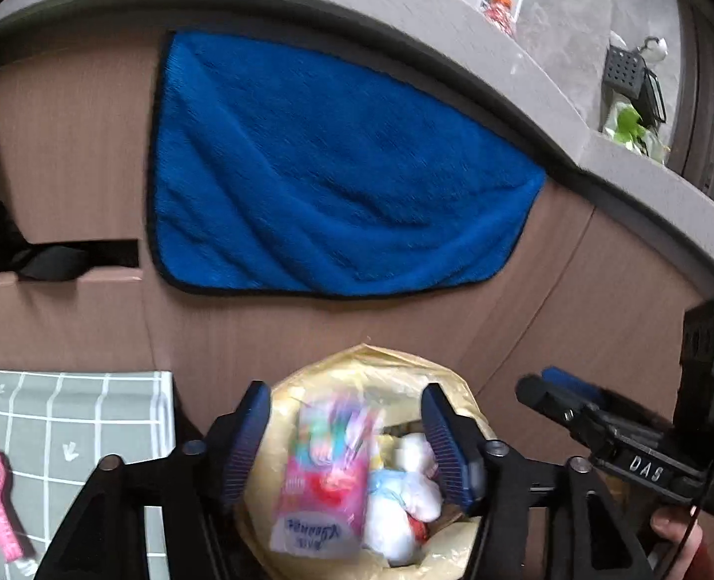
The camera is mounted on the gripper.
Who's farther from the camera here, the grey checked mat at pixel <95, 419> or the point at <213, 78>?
grey checked mat at pixel <95, 419>
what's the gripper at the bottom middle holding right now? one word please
nothing
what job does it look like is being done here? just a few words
dropping a pink package into a lined bin
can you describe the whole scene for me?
a black gripper with open jaws is over a yellowish bag that has a blurry pink package and some white, blue and red things in or above it. behind it there's a brown wood-look surface with a blue towel on it, plus a grey checked mat off to the left and a grey countertop along the top right. a second black gripper marked das is on the right, with part of a hand near it.
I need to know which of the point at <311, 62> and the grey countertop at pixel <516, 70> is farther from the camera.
grey countertop at pixel <516, 70>
